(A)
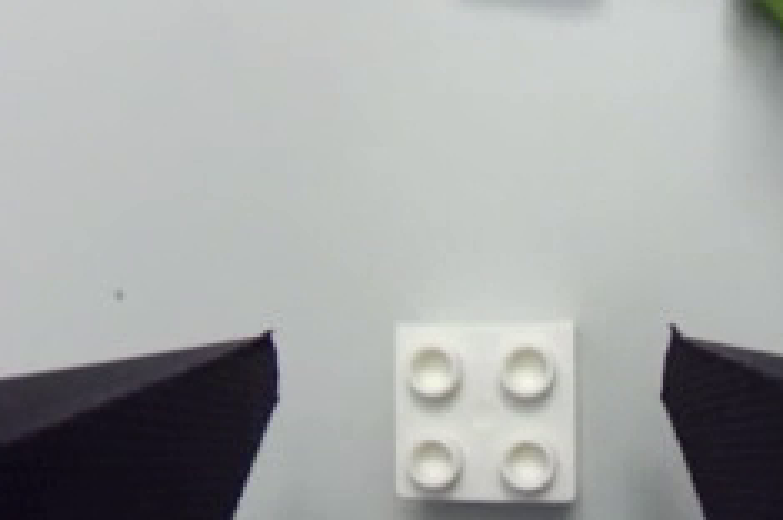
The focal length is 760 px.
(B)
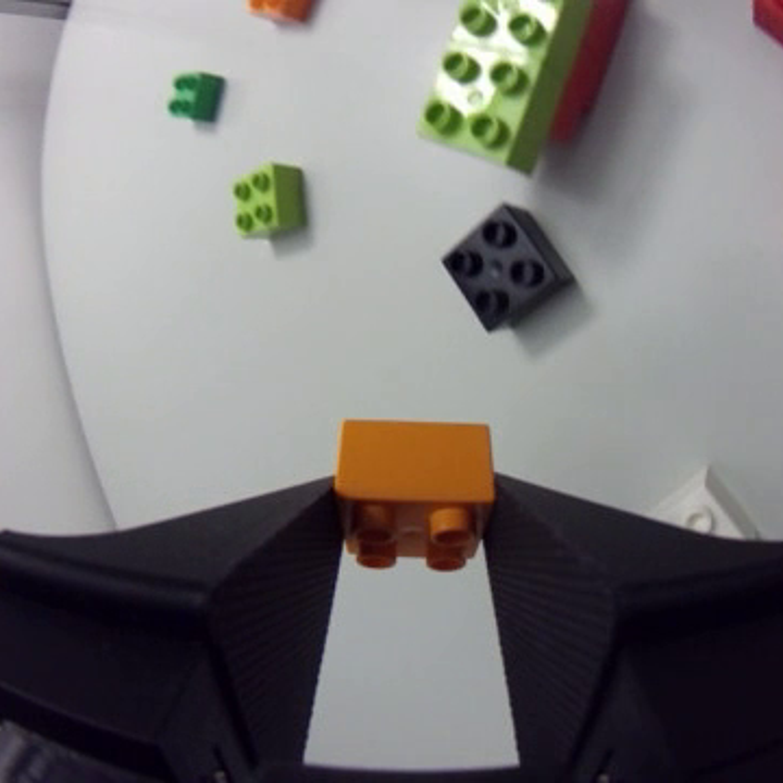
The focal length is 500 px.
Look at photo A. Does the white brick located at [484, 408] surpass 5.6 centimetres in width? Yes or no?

no

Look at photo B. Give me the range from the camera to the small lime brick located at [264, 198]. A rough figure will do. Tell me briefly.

It's about 22 centimetres away.

